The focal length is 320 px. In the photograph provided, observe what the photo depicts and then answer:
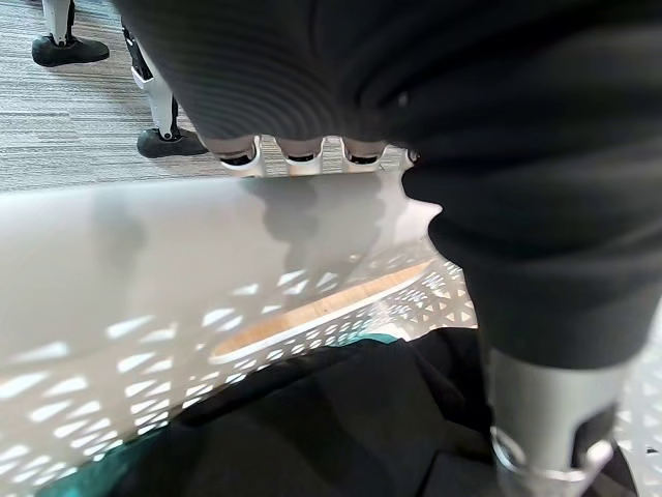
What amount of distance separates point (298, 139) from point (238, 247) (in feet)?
0.115

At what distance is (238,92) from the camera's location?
0.070m

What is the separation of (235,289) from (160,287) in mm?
18

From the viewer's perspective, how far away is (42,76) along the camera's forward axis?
753 mm

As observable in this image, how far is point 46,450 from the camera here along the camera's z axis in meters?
0.091

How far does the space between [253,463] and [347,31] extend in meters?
0.131

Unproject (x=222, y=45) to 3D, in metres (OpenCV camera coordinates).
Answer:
(-0.020, -0.040, 0.057)

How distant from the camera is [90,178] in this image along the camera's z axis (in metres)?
0.769

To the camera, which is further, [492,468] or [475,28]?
[492,468]

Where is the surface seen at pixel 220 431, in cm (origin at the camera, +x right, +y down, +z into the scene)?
(-4.4, 6.2, 12.3)

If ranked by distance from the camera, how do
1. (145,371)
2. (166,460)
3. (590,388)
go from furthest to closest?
(166,460)
(145,371)
(590,388)

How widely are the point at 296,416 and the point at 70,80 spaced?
1.040 metres

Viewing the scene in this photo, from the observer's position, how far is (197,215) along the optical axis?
0.065 m

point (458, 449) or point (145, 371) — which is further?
point (458, 449)

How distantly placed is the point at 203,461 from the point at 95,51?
41.44 inches

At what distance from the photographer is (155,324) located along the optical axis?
7.3cm

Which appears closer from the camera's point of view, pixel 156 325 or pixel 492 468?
pixel 156 325

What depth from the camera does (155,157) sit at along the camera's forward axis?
82.3cm

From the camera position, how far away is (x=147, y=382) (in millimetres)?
90

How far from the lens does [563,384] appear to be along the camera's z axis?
6.2 cm

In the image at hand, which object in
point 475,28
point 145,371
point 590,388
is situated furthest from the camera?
point 145,371

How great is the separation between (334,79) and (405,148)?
19 millimetres

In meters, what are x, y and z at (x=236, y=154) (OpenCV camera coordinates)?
(-0.036, -0.040, 0.115)
